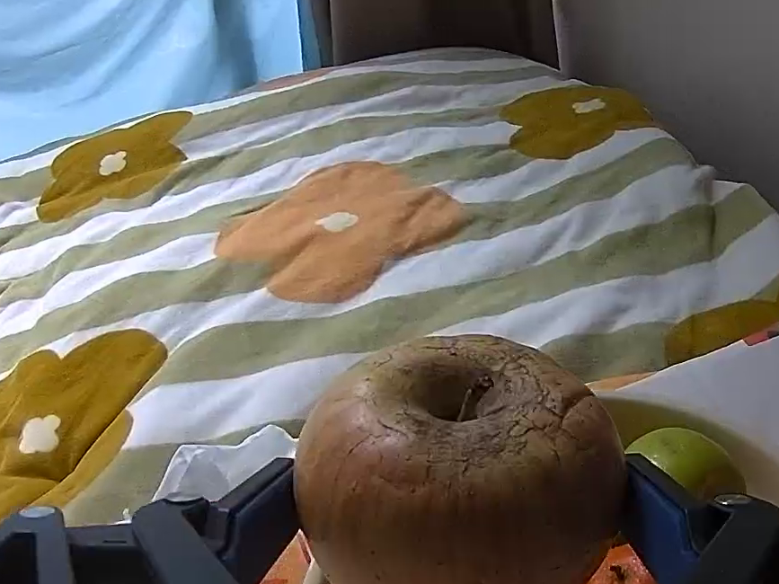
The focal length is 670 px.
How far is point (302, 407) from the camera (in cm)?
57.0
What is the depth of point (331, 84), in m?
1.082
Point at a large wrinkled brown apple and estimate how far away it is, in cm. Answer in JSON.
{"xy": [457, 470], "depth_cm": 11.6}
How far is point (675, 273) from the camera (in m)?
0.670
